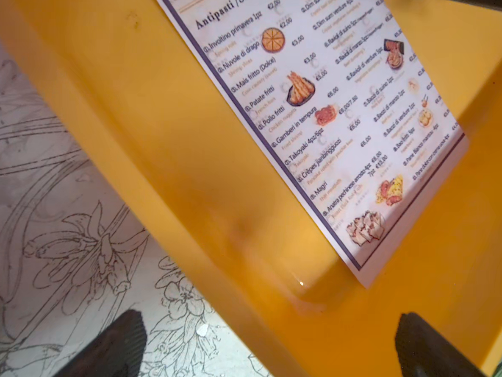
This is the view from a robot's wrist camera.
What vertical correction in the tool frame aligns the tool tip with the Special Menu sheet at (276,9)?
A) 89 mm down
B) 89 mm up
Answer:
B)
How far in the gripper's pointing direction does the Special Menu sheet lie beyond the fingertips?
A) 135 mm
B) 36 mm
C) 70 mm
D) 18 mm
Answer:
A)
